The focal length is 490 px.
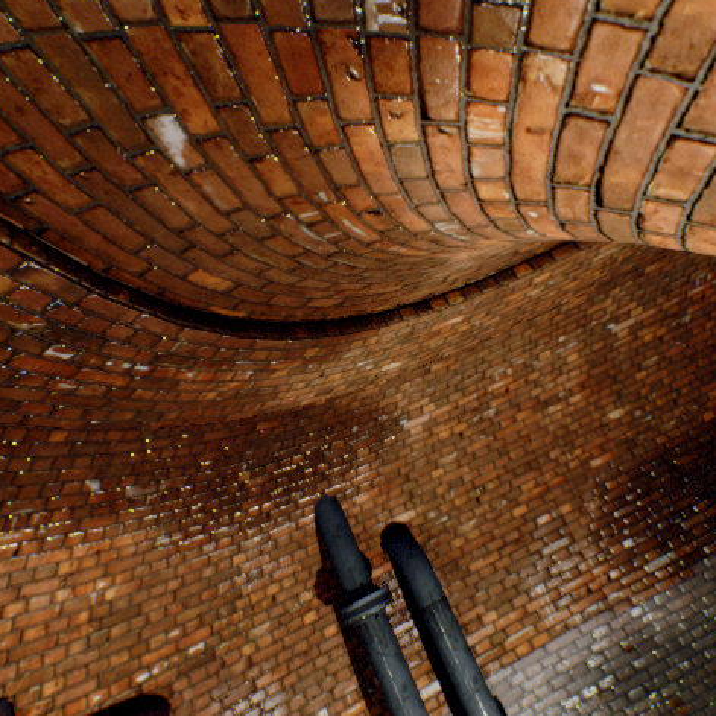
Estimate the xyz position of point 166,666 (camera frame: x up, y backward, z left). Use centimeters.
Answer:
(-223, -353, 137)

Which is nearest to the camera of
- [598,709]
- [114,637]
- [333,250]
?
[333,250]

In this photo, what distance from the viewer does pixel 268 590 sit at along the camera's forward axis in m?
4.04

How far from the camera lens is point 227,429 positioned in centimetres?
325

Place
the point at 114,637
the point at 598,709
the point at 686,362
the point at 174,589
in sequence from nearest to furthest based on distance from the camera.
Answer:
the point at 114,637, the point at 174,589, the point at 598,709, the point at 686,362

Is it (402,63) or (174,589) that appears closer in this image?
(402,63)

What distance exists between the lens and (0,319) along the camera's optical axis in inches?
61.1

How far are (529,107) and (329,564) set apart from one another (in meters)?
4.15

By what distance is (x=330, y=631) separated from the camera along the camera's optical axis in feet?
14.0

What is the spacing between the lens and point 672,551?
4628 mm

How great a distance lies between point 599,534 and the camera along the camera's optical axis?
473 centimetres

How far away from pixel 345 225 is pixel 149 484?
236 cm

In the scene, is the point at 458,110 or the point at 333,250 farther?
the point at 333,250

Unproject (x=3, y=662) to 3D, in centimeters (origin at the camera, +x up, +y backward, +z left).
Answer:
(-170, -277, 197)

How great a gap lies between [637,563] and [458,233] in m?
4.61

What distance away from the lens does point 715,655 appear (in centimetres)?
431

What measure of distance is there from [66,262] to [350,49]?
1122mm

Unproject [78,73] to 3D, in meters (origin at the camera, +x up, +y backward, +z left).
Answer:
(0.59, -1.04, 0.58)

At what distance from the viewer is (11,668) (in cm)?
280

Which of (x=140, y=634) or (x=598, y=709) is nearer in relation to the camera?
(x=140, y=634)

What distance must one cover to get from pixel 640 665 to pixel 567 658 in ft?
2.18

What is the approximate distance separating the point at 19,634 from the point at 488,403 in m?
3.71

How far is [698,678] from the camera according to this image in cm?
426
